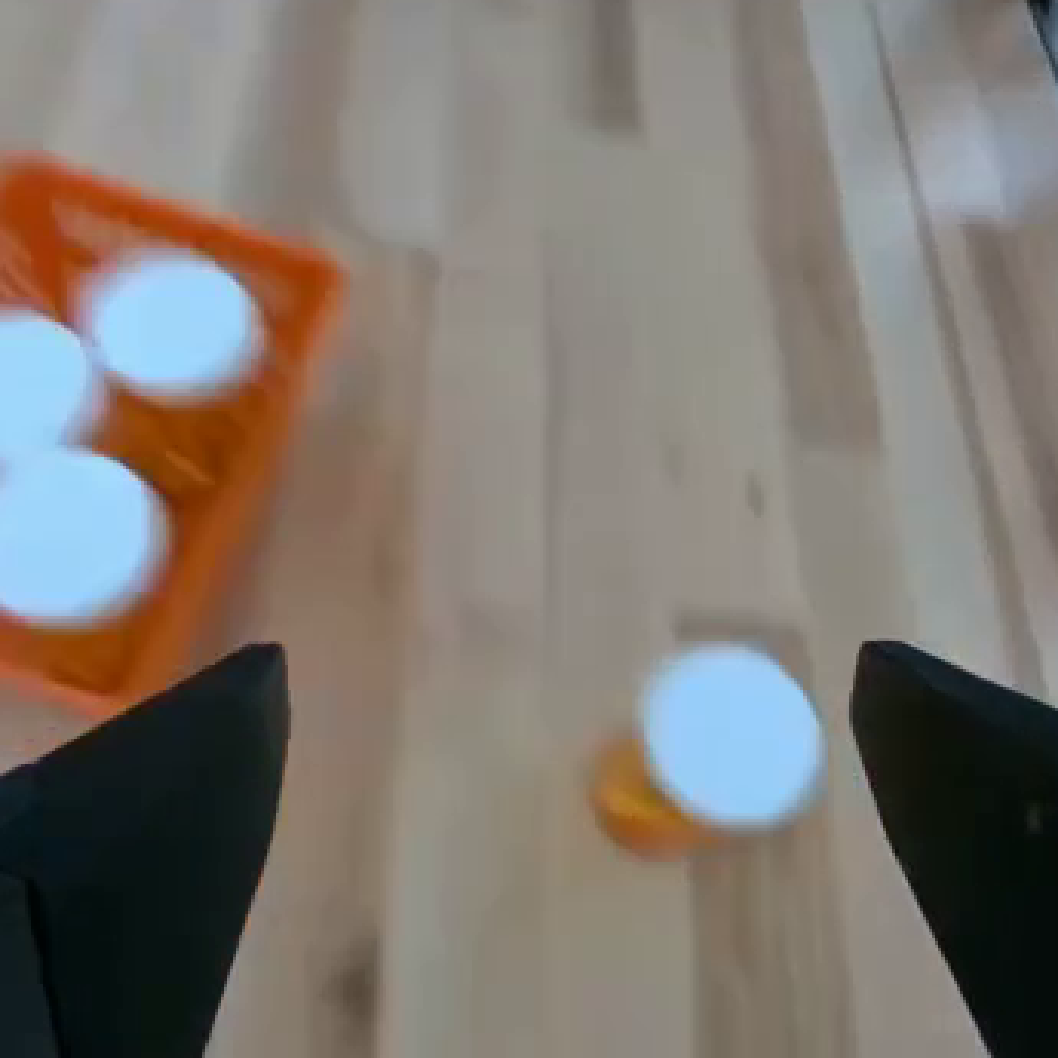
> Does the white cap seen at [734, 740] measure under 80 mm across?
Yes
> If the camera stays put, does the white cap seen at [734, 740] need to go right or left to end up horizontally centred?
Left
